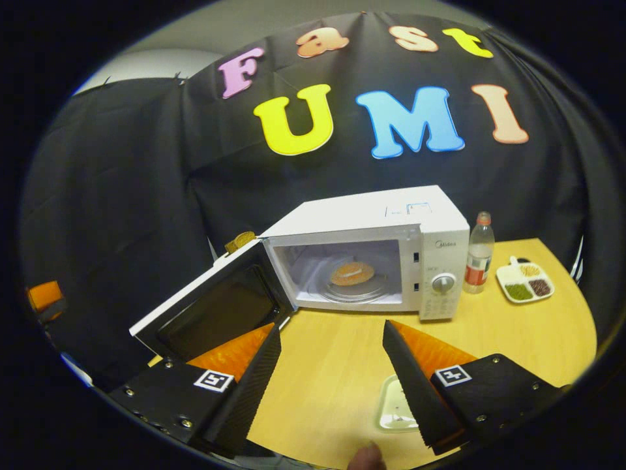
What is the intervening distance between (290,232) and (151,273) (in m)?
1.004

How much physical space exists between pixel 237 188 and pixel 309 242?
0.620 m

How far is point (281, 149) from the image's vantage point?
74.0 centimetres

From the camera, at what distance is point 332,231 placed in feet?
1.260

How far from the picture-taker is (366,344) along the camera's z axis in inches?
14.08

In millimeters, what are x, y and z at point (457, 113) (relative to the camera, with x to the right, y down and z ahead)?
(467, -469, 450)

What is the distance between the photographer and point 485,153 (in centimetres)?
47.6

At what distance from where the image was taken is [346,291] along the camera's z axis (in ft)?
1.589

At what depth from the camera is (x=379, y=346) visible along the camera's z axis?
0.343 meters

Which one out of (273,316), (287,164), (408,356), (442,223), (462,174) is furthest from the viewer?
(287,164)

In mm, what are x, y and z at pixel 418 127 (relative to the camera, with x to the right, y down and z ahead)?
(341, -409, 541)

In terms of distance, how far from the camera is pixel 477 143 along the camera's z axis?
1.556 feet

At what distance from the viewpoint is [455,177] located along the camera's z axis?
57.2 cm

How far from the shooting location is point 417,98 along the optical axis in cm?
48.0

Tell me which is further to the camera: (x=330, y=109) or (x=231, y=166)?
(x=231, y=166)

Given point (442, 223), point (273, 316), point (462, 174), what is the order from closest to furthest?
point (442, 223), point (273, 316), point (462, 174)

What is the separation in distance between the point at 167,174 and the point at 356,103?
934mm

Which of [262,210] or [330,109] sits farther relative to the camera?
[262,210]

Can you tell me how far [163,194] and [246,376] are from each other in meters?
1.103

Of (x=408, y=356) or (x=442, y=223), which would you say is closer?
(x=408, y=356)

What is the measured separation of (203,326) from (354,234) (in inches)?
13.24

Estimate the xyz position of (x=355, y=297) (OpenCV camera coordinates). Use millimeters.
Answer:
(96, 165, 453)

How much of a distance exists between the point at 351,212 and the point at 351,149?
0.358m
